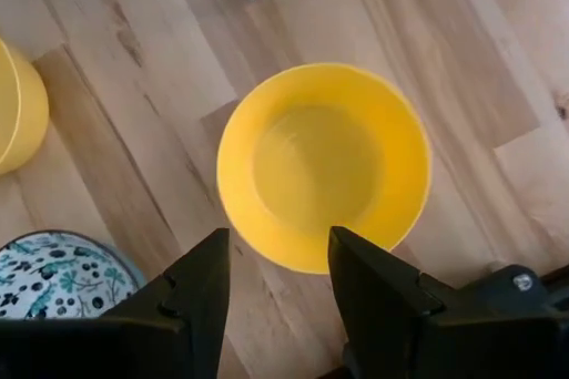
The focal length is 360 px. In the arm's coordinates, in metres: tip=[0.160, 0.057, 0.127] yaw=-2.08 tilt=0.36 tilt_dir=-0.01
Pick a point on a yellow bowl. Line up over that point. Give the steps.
Yellow bowl: pixel (325, 151)
Going straight down, the gripper lands at: (300, 198)
Gap right in the image ≈ 0.016 m
Gap up in the image ≈ 0.033 m
Image right, in the arm's axes = (cos(yaw), sin(yaw)) = (cos(-2.08), sin(-2.08)) = (-0.487, -0.873)
Image up, in the arm's axes = (-sin(yaw), cos(yaw)) = (0.873, -0.487)
Move = gap right × image right + gap up × image up = 0.016 × (-0.487, -0.873) + 0.033 × (0.873, -0.487) = (0.021, -0.030) m
Goal = tip + move = (0.160, 0.057) + (0.021, -0.030) = (0.181, 0.027) m
Length of the move = √(0.021² + (-0.030)²) = 0.037 m
Lined up already (within 0.02 m)? 0.037 ≥ 0.02, so no
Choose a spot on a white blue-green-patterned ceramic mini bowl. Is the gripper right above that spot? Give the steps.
White blue-green-patterned ceramic mini bowl: pixel (54, 275)
Going straight down, the gripper lands at: (300, 198)
Gap right in the image ≈ -0.175 m
Gap up in the image ≈ -0.058 m
Image right, in the arm's axes = (cos(yaw), sin(yaw)) = (cos(-2.08), sin(-2.08)) = (-0.487, -0.873)
Image up, in the arm's axes = (-sin(yaw), cos(yaw)) = (0.873, -0.487)
Move = gap right × image right + gap up × image up = -0.175 × (-0.487, -0.873) + (-0.058) × (0.873, -0.487) = (0.035, 0.181) m
Goal = tip + move = (0.160, 0.057) + (0.035, 0.181) = (0.195, 0.238) m
Length of the move = √(0.035² + 0.181²) = 0.184 m
Lined up (within 0.02 m)? 0.184 ≥ 0.02, so no
